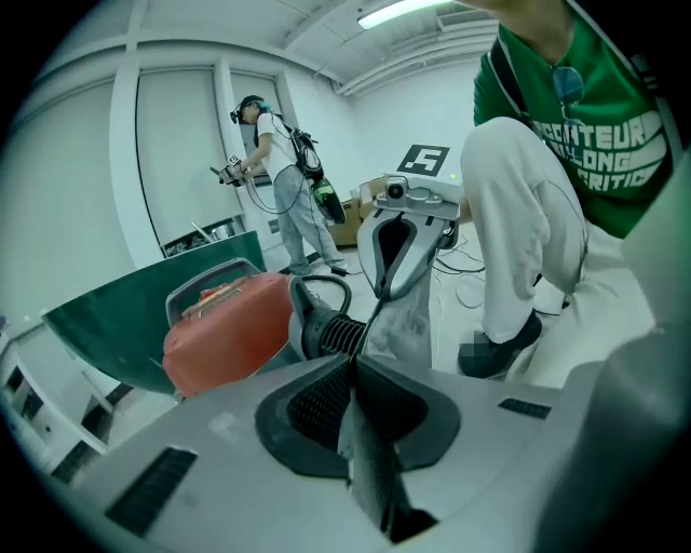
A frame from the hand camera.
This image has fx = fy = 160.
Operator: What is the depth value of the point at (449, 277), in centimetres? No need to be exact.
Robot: 85 centimetres
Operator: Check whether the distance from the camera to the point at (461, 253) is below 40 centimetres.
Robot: no
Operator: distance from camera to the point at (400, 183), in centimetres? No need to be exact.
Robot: 17 centimetres
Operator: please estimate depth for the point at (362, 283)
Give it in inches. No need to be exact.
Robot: 41 inches
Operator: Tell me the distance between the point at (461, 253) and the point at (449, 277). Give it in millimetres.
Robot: 391 millimetres
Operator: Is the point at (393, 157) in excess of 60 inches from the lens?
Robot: yes
